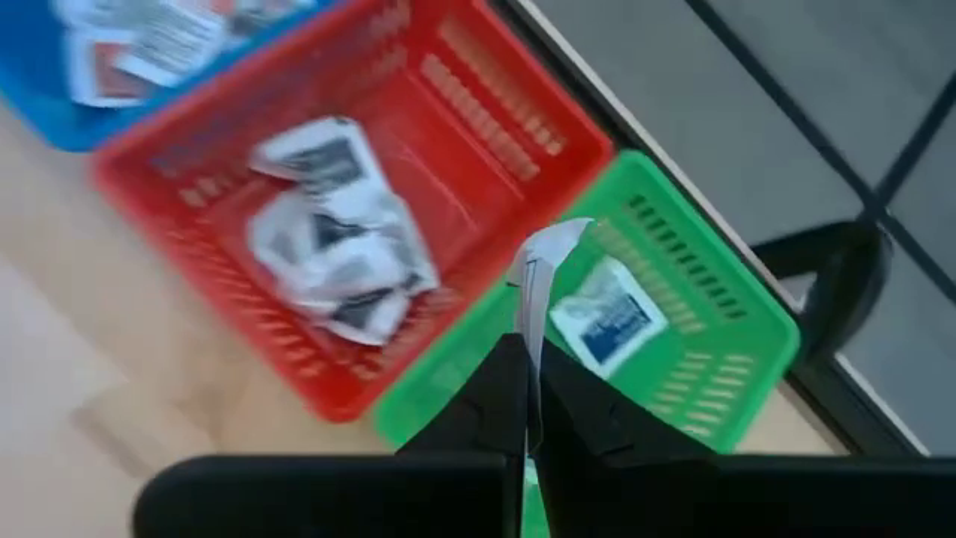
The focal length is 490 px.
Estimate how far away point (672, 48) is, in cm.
148.5
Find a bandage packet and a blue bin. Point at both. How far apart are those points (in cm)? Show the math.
Bandage packet: at (608, 319), depth ≈ 24.1 cm
Blue bin: at (41, 103), depth ≈ 14.5 cm
Gap in the image plane ≈ 21.0 cm
Depth gap = 24.1 - 14.5 = 9.6 cm
Straight-line distance = √(gap in the image plane² + depth gap²) = √(21.0² + 9.6²) = 23.1 cm
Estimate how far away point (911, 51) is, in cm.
185.9
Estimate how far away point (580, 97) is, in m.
0.254
